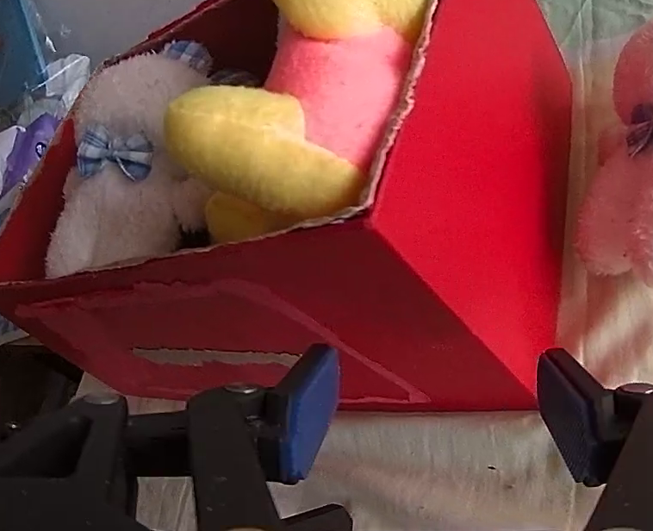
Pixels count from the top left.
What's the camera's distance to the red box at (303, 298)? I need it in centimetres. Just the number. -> 20.5
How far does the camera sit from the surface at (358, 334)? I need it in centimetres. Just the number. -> 21.7
